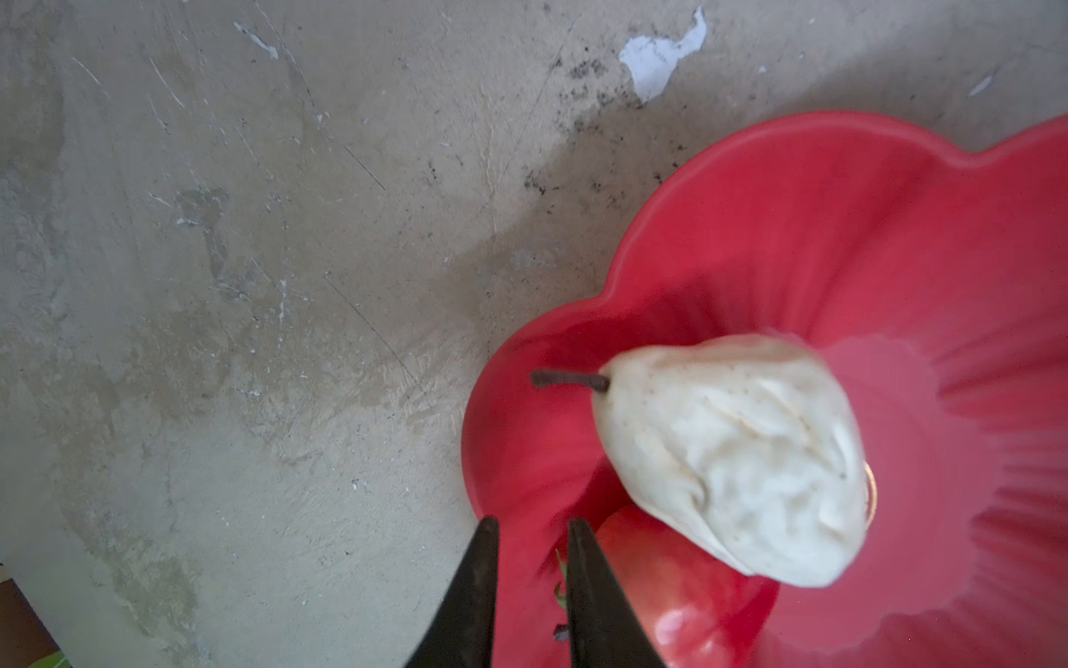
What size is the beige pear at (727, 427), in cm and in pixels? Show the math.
Real size: about 5.9 cm
Edge pixels: (717, 340), (746, 574)
Size in pixels = sqrt((746 - 717)^2 + (574 - 340)^2) = 236 px
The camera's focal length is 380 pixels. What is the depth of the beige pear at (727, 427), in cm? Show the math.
Distance from the camera = focal length * real size / size in pixels = 380 * 5.9 / 236 = 9.5 cm
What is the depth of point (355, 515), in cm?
20.9
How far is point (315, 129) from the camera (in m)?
0.171
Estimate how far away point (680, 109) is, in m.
0.138
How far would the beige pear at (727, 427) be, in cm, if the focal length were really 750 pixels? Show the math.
Distance from the camera = focal length * real size / size in pixels = 750 * 5.9 / 236 = 18.8 cm
